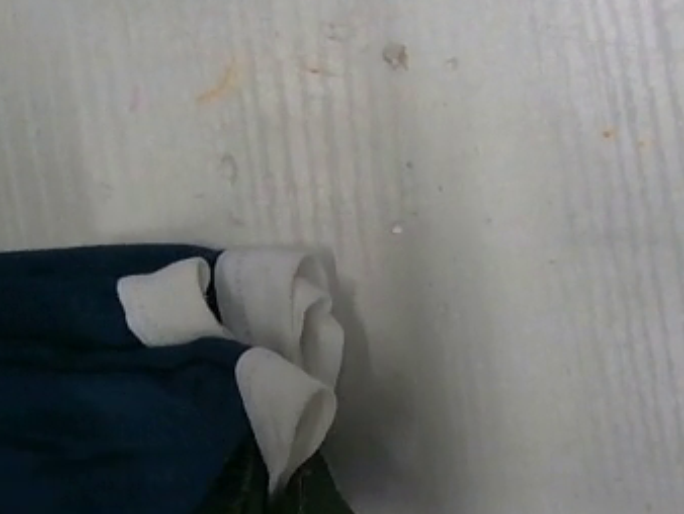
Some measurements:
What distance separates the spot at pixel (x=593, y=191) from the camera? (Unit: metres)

0.137 m

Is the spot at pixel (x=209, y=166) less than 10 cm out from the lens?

no

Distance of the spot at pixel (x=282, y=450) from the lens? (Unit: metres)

0.130 m

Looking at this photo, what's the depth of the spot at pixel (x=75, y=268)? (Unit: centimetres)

15.0 cm

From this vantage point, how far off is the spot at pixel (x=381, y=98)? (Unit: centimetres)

14.1 cm

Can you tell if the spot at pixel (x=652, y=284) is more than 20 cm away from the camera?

no

